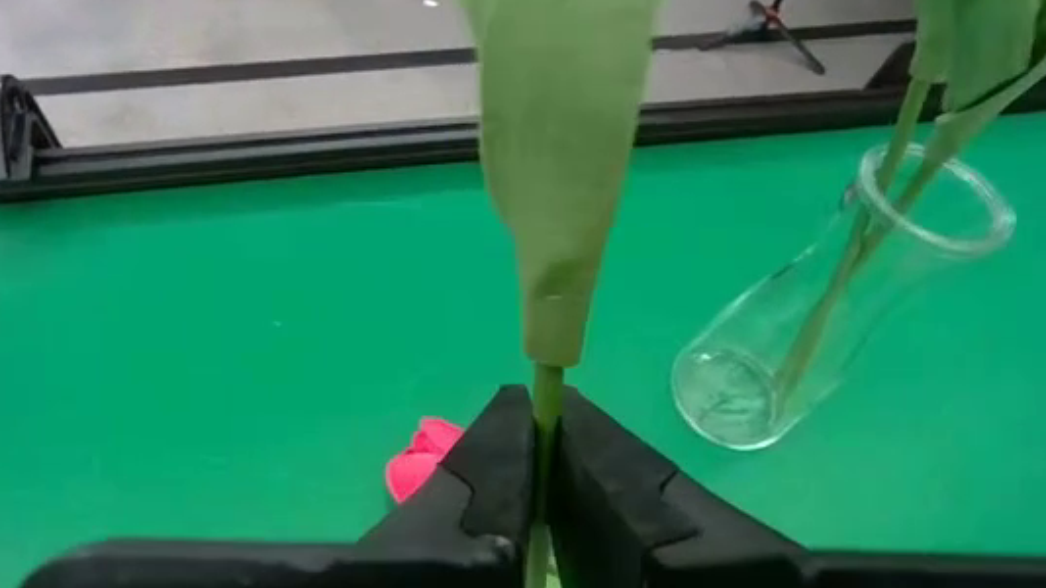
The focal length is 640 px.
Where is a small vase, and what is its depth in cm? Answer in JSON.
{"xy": [762, 363], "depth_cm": 27.5}
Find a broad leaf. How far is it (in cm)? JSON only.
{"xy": [563, 0], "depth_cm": 7.4}
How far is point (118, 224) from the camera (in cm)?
33.2
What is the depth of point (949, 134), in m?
0.151
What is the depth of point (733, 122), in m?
0.416
